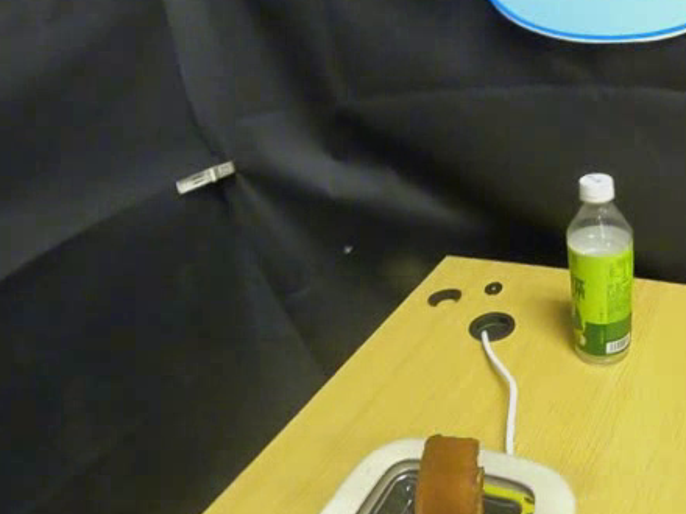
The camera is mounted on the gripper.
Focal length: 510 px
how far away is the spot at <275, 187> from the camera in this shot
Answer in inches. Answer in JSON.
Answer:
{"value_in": 33.0}
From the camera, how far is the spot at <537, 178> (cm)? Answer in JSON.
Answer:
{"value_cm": 63.7}
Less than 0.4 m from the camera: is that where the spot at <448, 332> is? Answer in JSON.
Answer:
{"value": false}
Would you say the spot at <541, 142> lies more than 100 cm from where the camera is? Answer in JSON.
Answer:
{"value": false}
